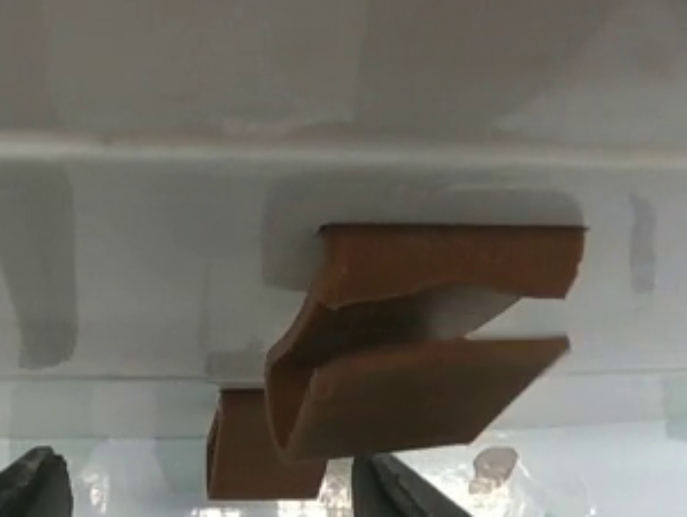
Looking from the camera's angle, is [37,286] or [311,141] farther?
[37,286]

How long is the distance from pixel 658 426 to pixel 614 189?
14.5 centimetres

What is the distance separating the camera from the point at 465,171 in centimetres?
8.7

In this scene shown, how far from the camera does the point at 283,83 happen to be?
0.237 ft

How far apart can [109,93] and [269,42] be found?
0.55 inches

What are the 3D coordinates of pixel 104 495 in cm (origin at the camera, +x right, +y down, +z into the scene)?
(-5.2, 5.1, 18.8)

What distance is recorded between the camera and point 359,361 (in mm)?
105

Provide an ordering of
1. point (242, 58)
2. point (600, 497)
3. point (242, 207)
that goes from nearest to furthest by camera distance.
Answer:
point (242, 58), point (242, 207), point (600, 497)

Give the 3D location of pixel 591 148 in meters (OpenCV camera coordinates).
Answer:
(0.022, -0.009, 0.085)

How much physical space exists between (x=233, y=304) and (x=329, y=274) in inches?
0.97

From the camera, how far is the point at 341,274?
0.095m

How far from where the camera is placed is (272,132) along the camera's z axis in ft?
0.258

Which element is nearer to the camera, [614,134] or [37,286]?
[614,134]

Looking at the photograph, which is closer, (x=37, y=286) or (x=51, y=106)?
(x=51, y=106)

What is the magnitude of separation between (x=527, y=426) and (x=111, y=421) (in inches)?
3.75

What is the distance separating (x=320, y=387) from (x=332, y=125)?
0.130 ft

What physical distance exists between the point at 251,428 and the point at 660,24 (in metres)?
0.109

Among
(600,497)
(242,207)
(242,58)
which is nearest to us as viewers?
(242,58)

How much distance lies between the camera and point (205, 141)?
0.079 metres

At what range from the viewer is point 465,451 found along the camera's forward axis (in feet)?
0.688

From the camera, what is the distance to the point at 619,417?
213mm

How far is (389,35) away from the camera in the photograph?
0.068 m

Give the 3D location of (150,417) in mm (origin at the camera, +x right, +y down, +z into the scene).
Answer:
(-38, 32, 176)
